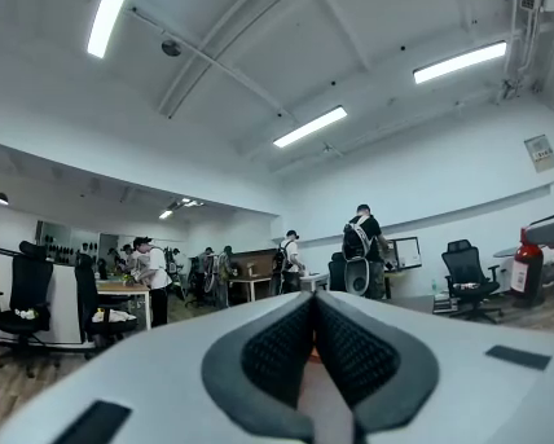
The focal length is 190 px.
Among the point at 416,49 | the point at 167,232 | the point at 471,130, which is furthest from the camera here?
the point at 167,232

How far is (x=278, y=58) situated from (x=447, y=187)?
3134mm

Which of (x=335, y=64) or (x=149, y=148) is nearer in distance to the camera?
(x=335, y=64)

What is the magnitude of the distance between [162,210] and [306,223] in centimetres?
445.8

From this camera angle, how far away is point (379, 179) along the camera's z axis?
312.0cm

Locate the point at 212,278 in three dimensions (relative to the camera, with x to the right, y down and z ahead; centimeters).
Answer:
(-154.0, 136.6, 468.0)

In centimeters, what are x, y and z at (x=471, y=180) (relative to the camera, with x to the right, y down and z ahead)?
(294.7, -55.8, 205.4)

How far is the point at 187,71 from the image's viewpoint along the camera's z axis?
2095 millimetres

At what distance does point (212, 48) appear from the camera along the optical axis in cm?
181.5

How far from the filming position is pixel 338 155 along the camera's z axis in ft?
12.168

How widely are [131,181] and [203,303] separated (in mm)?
3862

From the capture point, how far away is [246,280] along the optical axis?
14.544 feet

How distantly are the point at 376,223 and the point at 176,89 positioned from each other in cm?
335.5

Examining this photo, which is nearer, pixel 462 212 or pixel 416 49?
pixel 416 49

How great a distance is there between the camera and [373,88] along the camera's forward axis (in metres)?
2.201

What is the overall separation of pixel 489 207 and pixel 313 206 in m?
3.228

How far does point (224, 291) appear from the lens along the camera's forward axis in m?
4.628

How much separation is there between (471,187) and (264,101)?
3.530m

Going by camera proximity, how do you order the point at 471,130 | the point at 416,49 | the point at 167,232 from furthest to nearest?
the point at 167,232 > the point at 471,130 > the point at 416,49

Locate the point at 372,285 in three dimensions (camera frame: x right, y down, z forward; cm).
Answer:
(111.5, 79.6, 215.3)

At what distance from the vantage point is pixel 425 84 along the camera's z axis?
75.70 inches

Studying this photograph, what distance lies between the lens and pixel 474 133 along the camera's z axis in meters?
1.947
